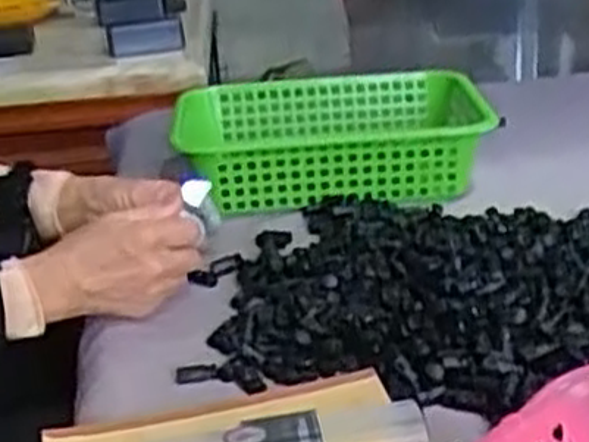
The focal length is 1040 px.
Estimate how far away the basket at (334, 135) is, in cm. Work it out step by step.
Endpoints: (170, 143), (499, 125)
Real size ≈ 33.0 cm
Size in the image = √((499 - 170)² + (143 - 125)²) = 329 px
Distance from the camera = focal length × real size / size in the image = 1040 × 33.0 / 329 = 104.3 cm
